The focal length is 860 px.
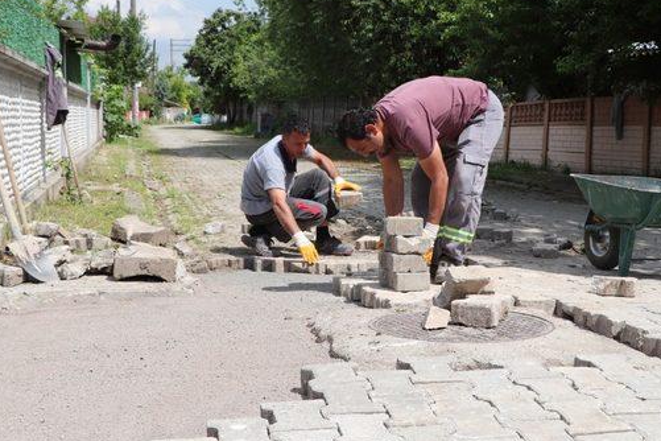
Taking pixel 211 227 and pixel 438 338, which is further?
pixel 211 227

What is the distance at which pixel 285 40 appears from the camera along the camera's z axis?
2624 centimetres

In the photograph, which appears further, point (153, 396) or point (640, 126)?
point (640, 126)

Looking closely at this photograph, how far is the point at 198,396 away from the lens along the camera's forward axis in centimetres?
411

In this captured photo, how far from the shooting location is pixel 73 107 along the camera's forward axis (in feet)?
58.4

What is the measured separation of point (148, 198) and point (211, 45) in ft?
160

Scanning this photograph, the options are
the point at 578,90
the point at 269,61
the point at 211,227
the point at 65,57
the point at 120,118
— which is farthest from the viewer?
the point at 269,61

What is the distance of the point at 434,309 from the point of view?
5014 mm

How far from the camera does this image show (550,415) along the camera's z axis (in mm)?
3427

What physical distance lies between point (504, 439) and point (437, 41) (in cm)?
2019

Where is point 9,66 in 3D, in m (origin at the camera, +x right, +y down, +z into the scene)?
(-3.58, -1.72, 9.72)

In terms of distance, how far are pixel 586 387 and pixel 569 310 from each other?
5.67 feet

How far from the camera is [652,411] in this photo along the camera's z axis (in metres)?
3.48

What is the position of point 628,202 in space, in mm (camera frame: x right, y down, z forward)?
(2332, -139, 6677)

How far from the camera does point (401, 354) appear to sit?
14.9ft

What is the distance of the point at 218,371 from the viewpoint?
177 inches

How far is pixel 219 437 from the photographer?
10.5 ft

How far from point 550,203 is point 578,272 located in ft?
22.4

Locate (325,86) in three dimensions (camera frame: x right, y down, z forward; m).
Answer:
(-0.17, -4.23, 27.20)

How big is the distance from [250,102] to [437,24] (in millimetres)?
35542

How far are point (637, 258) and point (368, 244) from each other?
2.55 meters

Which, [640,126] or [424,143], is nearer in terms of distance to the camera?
[424,143]

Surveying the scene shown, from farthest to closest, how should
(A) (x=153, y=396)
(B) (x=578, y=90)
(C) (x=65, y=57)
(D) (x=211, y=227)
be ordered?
(B) (x=578, y=90) > (C) (x=65, y=57) > (D) (x=211, y=227) > (A) (x=153, y=396)
